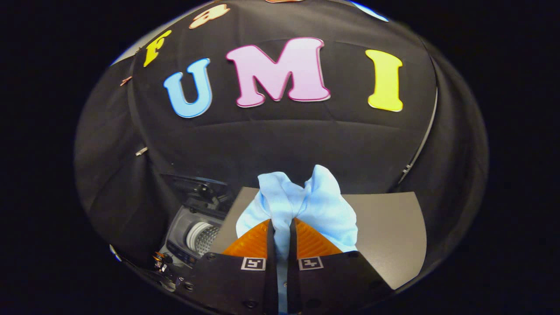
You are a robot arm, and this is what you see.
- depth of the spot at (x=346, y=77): 39 centimetres.
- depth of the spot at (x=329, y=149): 60 centimetres.
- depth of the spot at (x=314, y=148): 61 centimetres.
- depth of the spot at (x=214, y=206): 42 centimetres.
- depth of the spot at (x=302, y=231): 11 centimetres.
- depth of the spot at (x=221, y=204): 43 centimetres.
